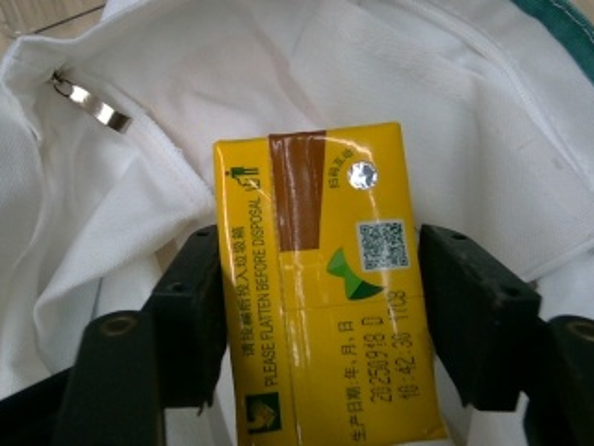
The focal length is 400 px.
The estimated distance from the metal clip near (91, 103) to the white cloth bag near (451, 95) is 5.9 inches.
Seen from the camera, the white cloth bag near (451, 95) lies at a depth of 6.4 inches.
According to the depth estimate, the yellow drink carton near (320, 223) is 3.4 inches from the camera.
